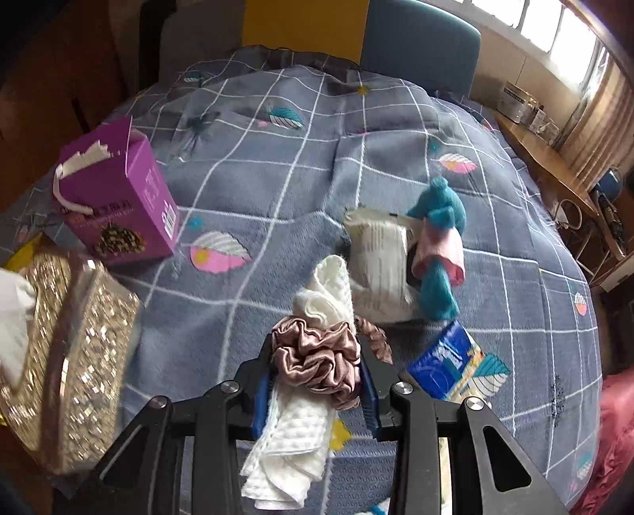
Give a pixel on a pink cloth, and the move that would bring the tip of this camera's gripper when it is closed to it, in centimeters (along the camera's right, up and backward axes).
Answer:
(436,246), offset (10.6, 6.4, -6.7)

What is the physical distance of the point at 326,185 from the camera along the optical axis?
0.918ft

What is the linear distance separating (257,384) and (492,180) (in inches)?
17.27

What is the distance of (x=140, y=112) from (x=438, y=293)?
71.0cm

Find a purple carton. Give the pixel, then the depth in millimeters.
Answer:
(119, 198), 144 millimeters

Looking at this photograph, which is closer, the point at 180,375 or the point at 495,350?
the point at 180,375

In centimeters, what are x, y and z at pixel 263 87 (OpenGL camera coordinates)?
(-10.9, 40.3, -39.3)

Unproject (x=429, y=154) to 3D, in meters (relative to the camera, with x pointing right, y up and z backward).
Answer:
(0.185, 0.198, -0.327)

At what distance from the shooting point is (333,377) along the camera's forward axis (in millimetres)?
88

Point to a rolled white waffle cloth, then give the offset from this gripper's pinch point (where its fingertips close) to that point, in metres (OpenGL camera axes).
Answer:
(293,432), offset (-0.009, -0.022, 0.050)

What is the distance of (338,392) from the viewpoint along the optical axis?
9.2cm

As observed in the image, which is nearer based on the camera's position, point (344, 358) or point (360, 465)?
point (344, 358)

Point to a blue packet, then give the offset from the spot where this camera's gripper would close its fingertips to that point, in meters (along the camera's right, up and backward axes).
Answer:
(448, 369), offset (0.113, -0.043, -0.048)

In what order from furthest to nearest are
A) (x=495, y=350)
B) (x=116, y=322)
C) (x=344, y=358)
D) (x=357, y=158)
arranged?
1. (x=357, y=158)
2. (x=495, y=350)
3. (x=116, y=322)
4. (x=344, y=358)

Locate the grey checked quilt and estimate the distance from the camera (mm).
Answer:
(277,178), 297 mm

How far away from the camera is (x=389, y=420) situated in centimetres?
6.6

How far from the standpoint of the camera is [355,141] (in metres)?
0.324

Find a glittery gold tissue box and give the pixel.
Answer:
(71, 357)

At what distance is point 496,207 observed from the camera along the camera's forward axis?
291 millimetres

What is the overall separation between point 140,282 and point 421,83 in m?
0.861

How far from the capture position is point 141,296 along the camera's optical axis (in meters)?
0.208

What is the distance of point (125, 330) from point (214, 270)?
0.108 m

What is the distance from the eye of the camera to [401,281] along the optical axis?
20.1 centimetres
